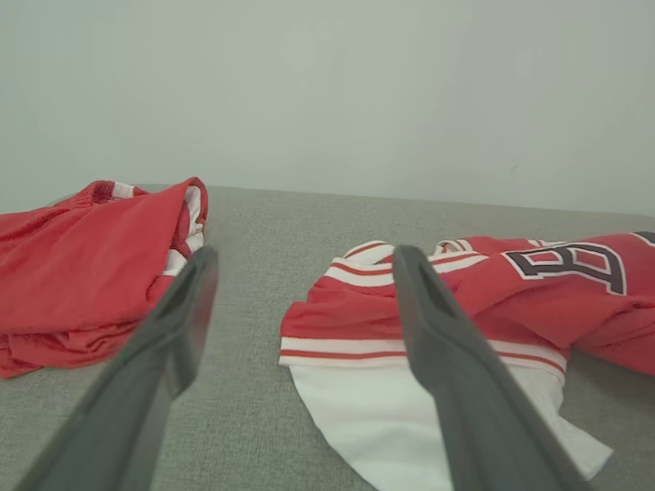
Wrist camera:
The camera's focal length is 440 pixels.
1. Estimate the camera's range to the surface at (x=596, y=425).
~23.4 centimeters
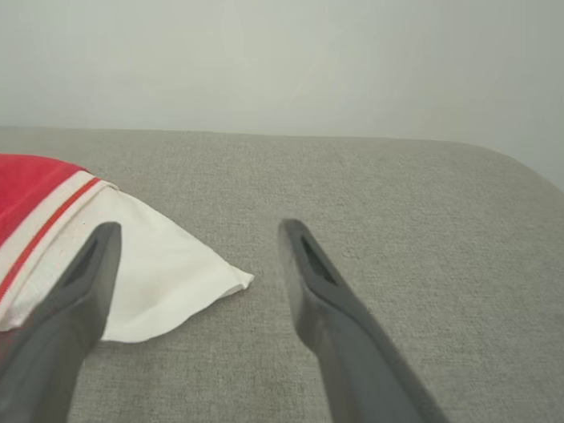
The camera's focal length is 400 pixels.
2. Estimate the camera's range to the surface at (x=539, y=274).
~27.6 centimeters
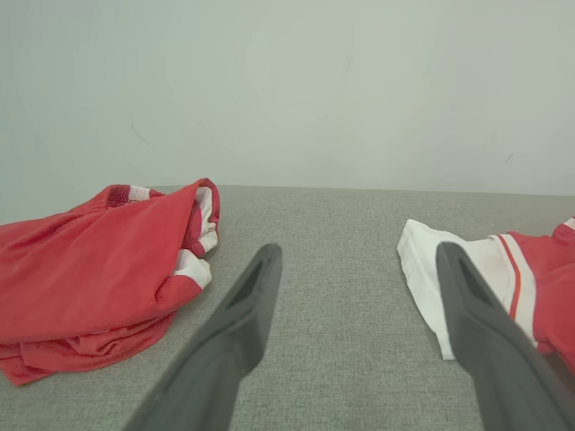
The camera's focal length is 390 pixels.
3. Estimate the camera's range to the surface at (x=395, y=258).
~31.1 centimeters
